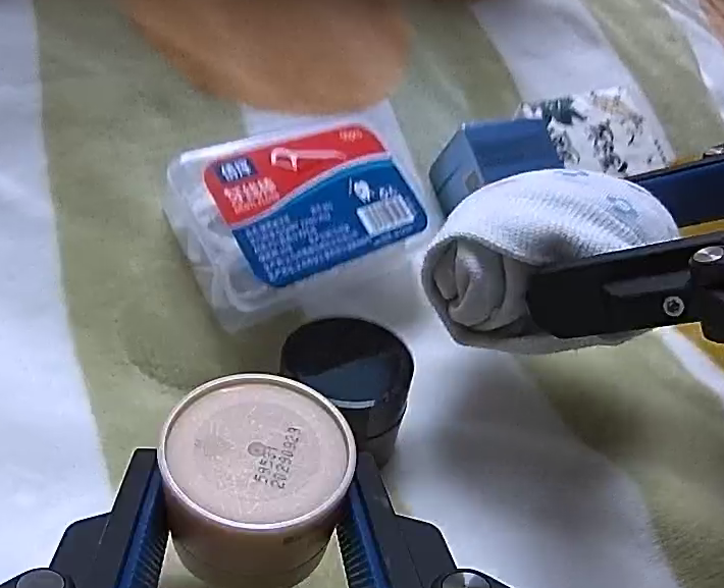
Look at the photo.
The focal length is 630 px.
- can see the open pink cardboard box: NO
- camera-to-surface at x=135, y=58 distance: 20.1 centimeters
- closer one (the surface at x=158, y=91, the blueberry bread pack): blueberry bread pack not visible
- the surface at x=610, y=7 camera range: 31.3 centimeters
